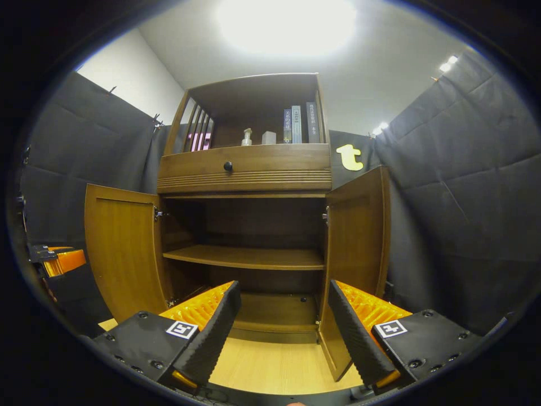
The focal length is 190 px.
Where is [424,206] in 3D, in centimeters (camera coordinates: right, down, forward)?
(78.1, 1.6, 67.5)

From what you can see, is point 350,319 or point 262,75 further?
point 262,75

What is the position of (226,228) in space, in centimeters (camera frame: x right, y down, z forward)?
(-22.5, 14.8, 89.9)

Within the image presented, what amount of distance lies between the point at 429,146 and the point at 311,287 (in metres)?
1.05

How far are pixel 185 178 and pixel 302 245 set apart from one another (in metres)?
0.62

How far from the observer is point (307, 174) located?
467mm

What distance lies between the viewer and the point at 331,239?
41.4 centimetres

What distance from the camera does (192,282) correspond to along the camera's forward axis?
70.3 centimetres

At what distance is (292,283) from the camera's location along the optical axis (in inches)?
33.13

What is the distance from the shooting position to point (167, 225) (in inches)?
22.61

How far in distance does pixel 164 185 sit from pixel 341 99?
1855mm

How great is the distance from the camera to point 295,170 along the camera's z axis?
475mm

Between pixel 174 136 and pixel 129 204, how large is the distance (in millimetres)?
368

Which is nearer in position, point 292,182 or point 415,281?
point 292,182

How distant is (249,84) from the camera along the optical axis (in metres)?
0.64

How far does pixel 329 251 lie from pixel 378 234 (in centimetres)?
26.5

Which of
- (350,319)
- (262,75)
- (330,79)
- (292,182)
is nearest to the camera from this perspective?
(350,319)

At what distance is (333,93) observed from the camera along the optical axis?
1505 mm

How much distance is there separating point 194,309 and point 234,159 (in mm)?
475

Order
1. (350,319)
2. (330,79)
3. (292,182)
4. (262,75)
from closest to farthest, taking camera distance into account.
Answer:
1. (350,319)
2. (292,182)
3. (262,75)
4. (330,79)

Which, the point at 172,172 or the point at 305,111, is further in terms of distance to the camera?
the point at 305,111

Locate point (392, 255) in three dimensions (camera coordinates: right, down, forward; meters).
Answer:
(0.767, 0.375, 0.910)

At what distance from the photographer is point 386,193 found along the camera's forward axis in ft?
0.56
